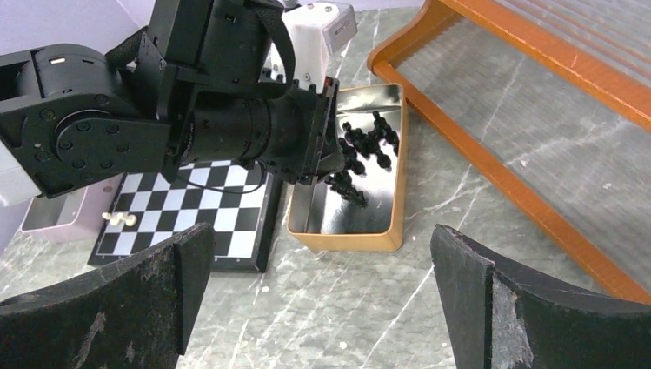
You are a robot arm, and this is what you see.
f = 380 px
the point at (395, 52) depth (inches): 19.9
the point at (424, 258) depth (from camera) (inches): 15.2
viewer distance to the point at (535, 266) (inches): 13.6
